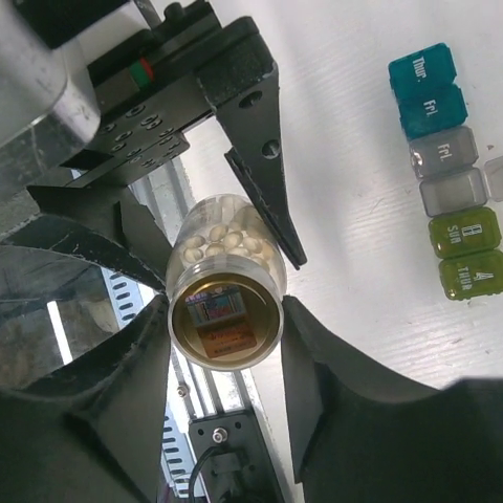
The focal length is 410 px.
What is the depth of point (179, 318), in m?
0.137
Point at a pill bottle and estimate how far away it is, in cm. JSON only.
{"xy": [226, 272], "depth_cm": 13.2}
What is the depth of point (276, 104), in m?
0.127
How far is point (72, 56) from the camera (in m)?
0.070
